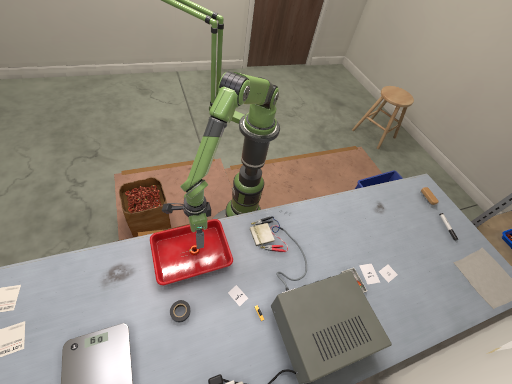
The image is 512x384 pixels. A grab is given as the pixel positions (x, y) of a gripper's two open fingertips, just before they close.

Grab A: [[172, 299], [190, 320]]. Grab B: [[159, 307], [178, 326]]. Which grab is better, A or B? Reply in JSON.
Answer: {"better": "A", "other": "slips"}

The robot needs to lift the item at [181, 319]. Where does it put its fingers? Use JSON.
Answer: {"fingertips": [[166, 316], [193, 305]]}

